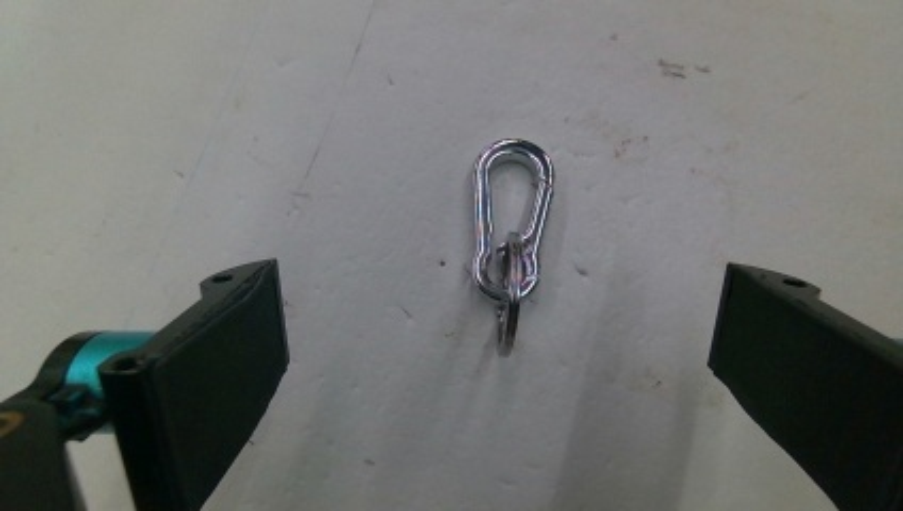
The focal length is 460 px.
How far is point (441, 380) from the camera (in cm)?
11.9
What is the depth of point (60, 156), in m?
0.144
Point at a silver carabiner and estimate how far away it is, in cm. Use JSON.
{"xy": [510, 152], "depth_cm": 13.8}
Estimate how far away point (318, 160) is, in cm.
14.0
